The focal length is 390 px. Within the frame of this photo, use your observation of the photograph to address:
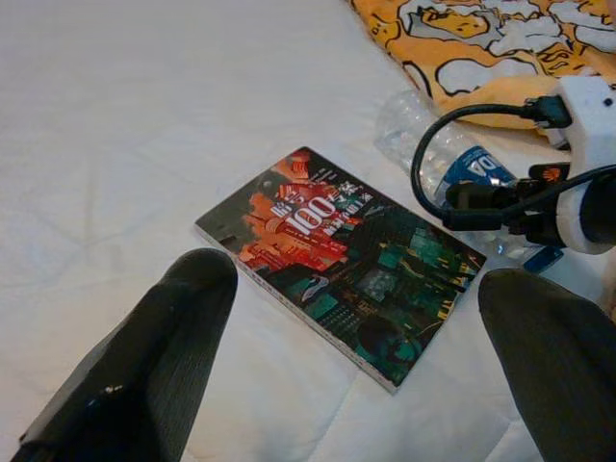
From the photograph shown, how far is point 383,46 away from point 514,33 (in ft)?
0.787

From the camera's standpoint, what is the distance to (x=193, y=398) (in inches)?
3.18

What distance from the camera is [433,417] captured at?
0.265m

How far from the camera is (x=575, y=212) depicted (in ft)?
0.813

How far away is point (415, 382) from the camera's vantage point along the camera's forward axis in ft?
0.890

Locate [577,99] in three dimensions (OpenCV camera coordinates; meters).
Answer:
(0.167, -0.085, 0.246)

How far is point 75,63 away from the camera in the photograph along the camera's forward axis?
51.4 cm

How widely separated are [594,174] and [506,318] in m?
0.202

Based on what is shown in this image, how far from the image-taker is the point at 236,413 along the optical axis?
0.816 ft

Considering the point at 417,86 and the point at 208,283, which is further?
the point at 417,86

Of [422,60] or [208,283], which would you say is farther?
[422,60]

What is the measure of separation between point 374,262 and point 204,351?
0.242 metres

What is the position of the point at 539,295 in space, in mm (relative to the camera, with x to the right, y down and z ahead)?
(47, 13, 81)

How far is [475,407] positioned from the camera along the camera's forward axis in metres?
0.273

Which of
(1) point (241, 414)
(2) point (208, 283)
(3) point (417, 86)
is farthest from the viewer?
(3) point (417, 86)

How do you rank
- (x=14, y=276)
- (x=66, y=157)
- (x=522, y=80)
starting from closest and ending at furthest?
(x=14, y=276), (x=66, y=157), (x=522, y=80)

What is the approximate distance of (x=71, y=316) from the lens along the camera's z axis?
276mm

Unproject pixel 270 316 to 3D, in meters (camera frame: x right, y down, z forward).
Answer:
(-0.030, 0.060, 0.286)

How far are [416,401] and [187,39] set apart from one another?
0.575 metres

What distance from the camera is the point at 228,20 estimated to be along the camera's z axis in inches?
25.39

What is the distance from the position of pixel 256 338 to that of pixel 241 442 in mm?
65

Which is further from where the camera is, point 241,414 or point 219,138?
point 219,138

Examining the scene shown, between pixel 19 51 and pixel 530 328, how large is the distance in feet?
2.214
